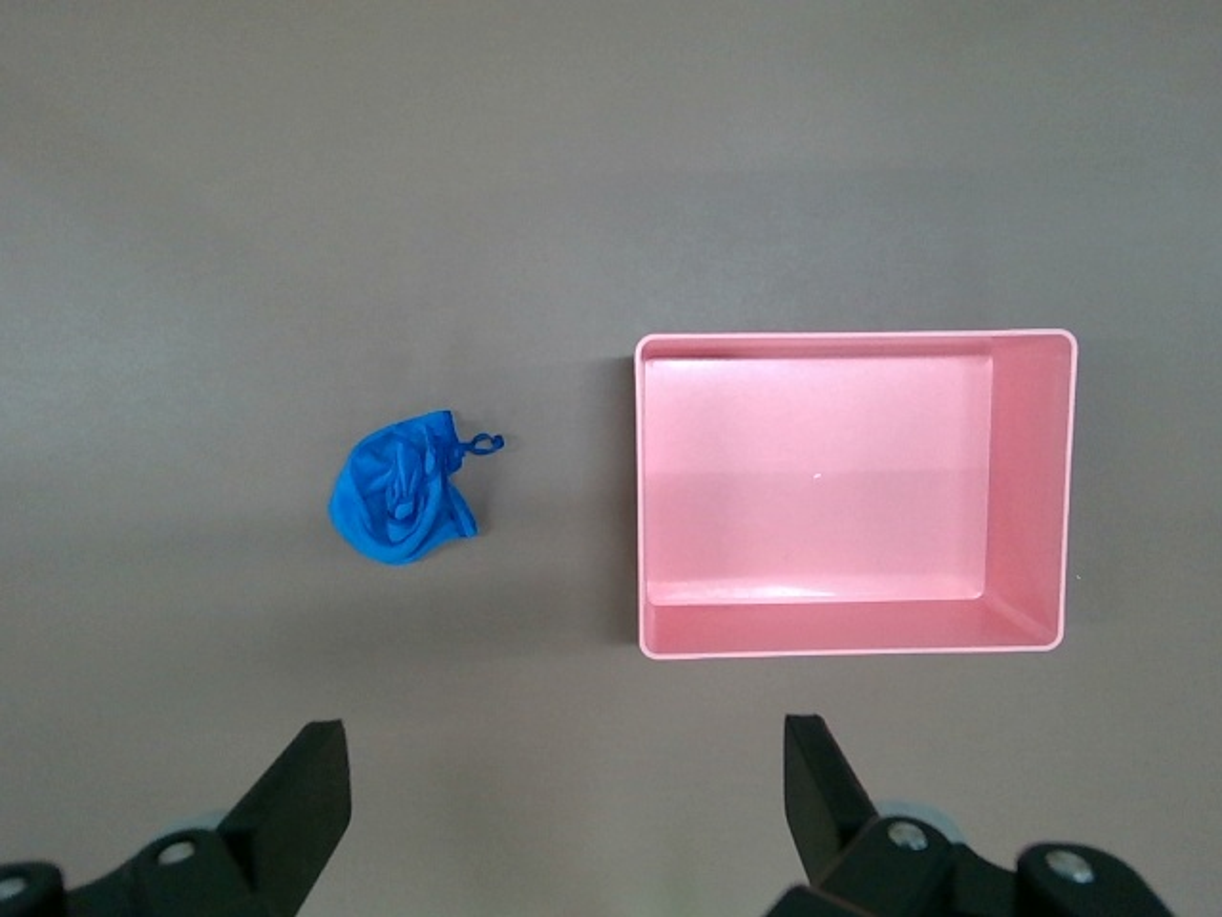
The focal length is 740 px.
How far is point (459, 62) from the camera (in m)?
0.596
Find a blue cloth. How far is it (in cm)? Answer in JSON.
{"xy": [396, 501], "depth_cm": 59.1}
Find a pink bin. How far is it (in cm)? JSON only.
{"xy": [850, 491], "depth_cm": 62.9}
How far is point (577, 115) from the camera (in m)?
0.601
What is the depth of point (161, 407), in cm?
62.6
